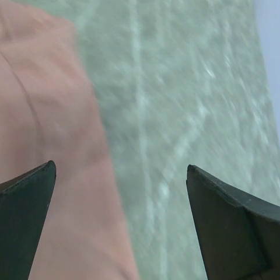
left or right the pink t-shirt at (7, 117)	Left.
